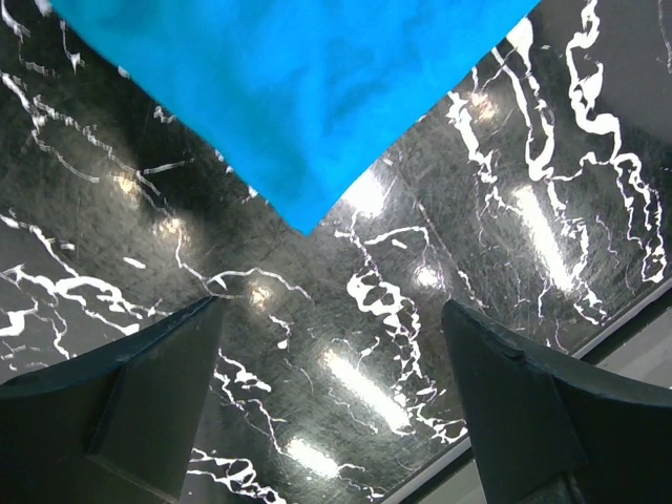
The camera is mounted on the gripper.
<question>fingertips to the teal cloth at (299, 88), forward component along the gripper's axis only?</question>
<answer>0.083 m forward.</answer>
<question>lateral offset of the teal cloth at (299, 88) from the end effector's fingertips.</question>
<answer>About 0.015 m left.</answer>
